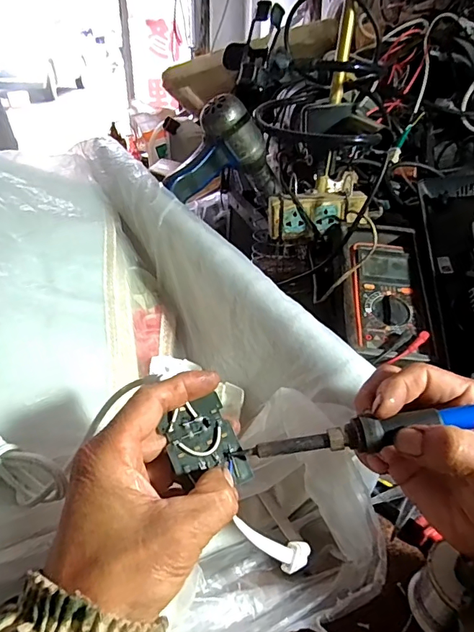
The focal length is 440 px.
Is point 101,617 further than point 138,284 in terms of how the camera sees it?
No

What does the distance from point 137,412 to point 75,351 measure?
0.16m

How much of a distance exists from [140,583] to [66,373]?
7.82 inches

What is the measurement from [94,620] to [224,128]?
0.50 metres

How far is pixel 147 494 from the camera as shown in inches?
8.74

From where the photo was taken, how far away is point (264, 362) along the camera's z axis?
387mm

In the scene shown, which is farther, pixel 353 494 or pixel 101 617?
pixel 353 494

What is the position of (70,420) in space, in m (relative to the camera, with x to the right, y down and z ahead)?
(-0.122, 0.077, 0.325)

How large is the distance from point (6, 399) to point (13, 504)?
7.8 centimetres

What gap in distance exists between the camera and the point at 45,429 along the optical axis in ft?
1.01

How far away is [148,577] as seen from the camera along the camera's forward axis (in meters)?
0.19

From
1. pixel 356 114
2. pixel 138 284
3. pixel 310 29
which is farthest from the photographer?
pixel 310 29

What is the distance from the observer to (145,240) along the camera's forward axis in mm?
514

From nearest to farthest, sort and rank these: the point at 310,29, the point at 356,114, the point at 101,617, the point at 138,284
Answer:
the point at 101,617 < the point at 138,284 < the point at 356,114 < the point at 310,29

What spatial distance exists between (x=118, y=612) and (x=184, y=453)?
0.09 m

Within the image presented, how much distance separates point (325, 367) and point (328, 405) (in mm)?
31

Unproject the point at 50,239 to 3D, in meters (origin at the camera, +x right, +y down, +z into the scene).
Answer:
(-0.195, -0.080, 0.464)

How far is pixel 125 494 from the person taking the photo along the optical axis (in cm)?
21.6

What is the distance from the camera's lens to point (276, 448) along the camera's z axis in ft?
0.85

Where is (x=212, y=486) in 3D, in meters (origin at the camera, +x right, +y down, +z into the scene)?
(-0.013, 0.088, 0.229)

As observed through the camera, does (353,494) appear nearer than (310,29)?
Yes

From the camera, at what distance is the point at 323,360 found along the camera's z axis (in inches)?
13.82

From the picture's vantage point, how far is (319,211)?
0.59m
